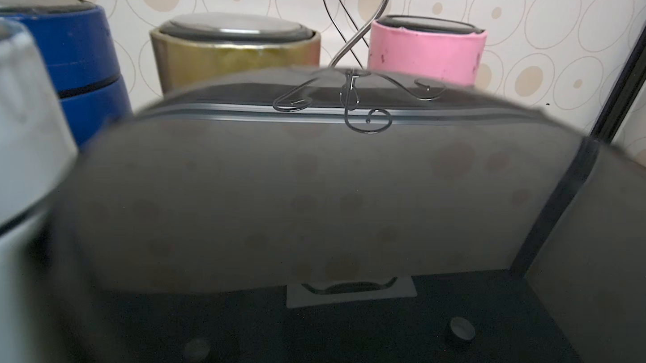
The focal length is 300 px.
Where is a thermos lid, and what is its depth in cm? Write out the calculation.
Position in the image: (198, 26)
Edges: (163, 24), (314, 32)
Size in pixels = sqrt((314 - 163)^2 + (32 - 24)^2) = 151 px
Real size ≈ 5.3 cm
Depth = focal length * real size / size in pixels = 300 * 5.3 / 151 = 10.5 cm
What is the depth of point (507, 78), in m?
0.590
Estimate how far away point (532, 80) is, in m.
0.598
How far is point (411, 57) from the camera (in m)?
0.150
